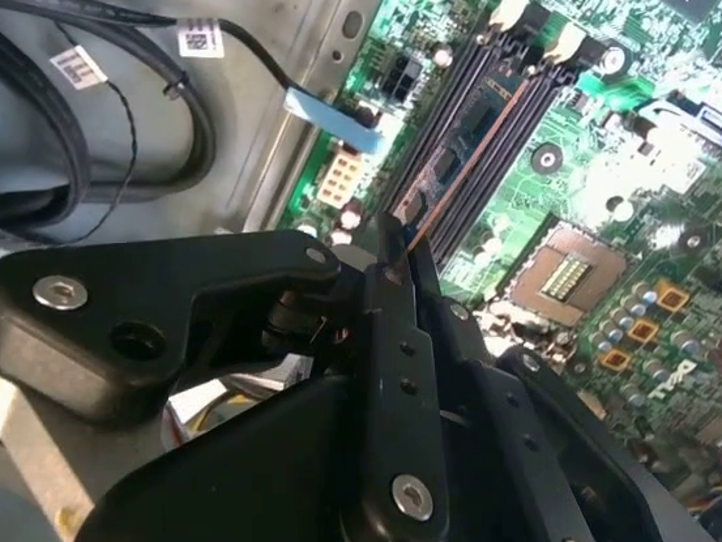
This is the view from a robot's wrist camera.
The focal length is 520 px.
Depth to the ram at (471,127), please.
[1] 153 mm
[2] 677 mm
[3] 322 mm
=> 1
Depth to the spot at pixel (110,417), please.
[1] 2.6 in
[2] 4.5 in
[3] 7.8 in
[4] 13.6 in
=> 1
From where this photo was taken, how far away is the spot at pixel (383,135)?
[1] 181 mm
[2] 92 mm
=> 1
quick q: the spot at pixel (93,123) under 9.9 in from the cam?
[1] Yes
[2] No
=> 1
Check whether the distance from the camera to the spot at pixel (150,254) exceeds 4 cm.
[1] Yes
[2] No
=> 1
